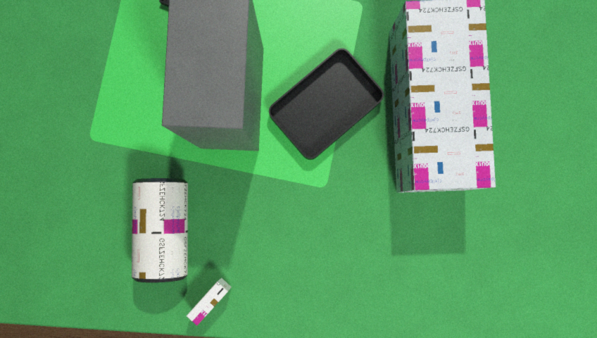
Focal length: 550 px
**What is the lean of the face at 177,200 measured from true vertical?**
Approx. 39 degrees.

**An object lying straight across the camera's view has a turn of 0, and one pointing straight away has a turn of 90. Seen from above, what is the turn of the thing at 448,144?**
Approx. 88 degrees.

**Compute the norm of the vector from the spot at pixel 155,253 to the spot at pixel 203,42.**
Approx. 0.26 meters.

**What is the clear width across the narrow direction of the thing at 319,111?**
Approx. 0.08 meters.

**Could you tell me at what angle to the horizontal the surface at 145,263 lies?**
Approx. 16 degrees.

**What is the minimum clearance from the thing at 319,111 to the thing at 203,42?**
Approx. 0.01 meters.

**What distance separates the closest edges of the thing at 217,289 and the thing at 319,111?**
Approx. 0.19 meters.

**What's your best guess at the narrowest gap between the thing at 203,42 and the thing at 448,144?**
Approx. 0.17 meters.

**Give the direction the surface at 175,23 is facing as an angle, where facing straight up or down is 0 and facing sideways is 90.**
Approx. 0 degrees.

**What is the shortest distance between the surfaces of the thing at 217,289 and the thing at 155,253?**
Approx. 0.03 meters.

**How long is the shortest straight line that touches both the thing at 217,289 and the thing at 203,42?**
Approx. 0.16 meters.

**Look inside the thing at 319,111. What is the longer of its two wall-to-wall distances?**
Approx. 0.13 meters.

